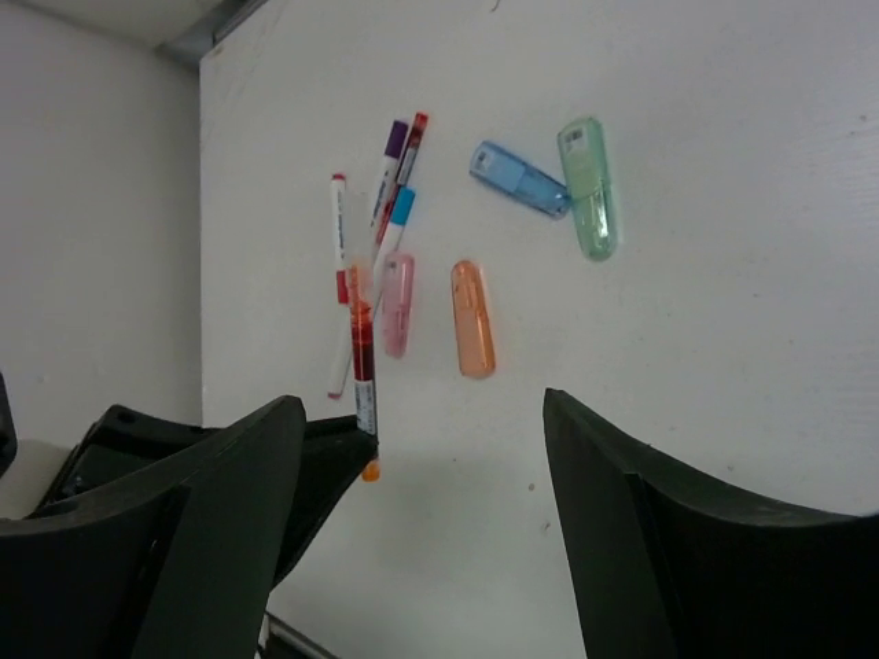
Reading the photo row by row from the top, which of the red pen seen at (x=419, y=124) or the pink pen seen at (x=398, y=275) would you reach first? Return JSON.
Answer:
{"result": "the red pen"}
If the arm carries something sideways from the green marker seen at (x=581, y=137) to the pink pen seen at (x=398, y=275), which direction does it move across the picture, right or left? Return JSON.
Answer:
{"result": "left"}
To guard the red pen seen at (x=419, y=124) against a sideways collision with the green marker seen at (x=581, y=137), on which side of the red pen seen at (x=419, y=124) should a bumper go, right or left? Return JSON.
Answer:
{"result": "right"}
